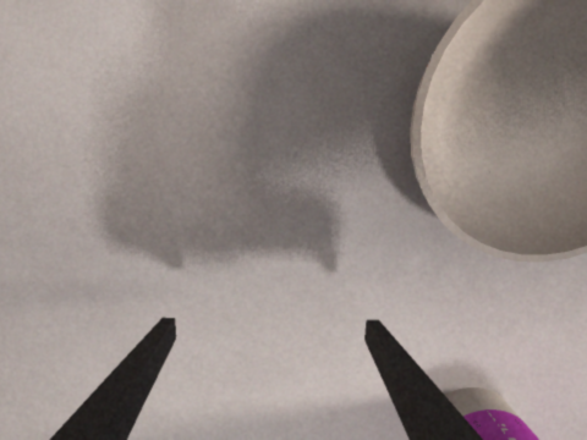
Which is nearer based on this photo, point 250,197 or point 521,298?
point 250,197

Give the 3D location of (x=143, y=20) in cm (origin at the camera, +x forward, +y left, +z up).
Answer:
(12.4, 6.4, 8.4)

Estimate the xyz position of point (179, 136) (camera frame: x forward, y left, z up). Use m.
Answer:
(0.136, 0.053, 0.039)

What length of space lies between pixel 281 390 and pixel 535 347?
14.3 cm

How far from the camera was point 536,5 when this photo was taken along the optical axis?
11.8cm

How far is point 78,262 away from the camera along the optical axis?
14.8cm

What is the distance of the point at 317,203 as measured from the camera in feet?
0.485

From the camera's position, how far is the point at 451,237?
0.156 m

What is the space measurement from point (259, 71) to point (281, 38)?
0.016 metres

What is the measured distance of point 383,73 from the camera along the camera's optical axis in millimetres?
135

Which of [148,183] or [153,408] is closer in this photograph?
[148,183]

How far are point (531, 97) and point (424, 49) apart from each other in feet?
0.167

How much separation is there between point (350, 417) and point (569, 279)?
0.460 ft

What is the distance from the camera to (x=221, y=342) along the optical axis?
0.164 meters

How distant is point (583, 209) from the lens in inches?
5.32

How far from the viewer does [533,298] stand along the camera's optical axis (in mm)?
167
